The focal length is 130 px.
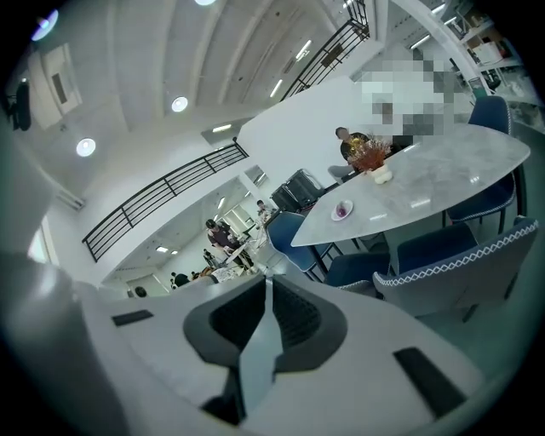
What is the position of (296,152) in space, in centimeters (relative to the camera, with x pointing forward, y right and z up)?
(368.8, 78.2, 190.9)

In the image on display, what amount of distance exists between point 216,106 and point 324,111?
536.8 cm

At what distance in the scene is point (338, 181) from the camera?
5.586 ft

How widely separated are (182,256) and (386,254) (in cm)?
786.6

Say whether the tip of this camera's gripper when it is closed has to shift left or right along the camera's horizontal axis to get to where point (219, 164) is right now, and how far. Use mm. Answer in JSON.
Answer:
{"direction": "left", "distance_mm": 1906}

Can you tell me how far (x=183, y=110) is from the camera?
391.3 cm

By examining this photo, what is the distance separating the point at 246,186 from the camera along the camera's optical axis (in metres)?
4.584

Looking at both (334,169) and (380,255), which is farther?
(334,169)

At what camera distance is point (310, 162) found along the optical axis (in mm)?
3602

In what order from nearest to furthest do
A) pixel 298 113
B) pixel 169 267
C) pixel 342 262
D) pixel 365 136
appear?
pixel 342 262
pixel 365 136
pixel 298 113
pixel 169 267

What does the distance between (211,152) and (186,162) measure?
0.992 meters

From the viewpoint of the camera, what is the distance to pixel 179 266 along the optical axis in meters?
5.689

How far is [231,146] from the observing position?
4.870 metres

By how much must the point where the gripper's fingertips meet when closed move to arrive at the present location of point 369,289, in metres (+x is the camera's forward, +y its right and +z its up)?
(0.188, 0.296, -0.167)

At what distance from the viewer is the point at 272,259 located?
2.739 metres

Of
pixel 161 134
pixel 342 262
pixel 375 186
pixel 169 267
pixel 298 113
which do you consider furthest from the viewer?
pixel 169 267

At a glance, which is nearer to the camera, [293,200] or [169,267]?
[293,200]

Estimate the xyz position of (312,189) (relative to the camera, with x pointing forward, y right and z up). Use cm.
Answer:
(354.0, 116.5, 72.8)

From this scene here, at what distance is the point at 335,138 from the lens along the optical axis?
2.799 metres

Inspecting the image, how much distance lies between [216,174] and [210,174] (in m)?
0.201

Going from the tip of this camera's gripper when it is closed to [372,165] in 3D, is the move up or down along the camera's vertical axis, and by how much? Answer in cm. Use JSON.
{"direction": "up", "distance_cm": 29.0}

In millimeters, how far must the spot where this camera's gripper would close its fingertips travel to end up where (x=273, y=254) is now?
2918

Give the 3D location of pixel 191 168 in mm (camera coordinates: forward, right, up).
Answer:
(3790, -2700, 1577)

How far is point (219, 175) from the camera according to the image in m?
4.096

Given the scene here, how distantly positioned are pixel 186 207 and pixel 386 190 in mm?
4141

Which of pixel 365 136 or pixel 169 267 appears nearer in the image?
pixel 365 136

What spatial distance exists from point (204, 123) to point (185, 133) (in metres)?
1.048
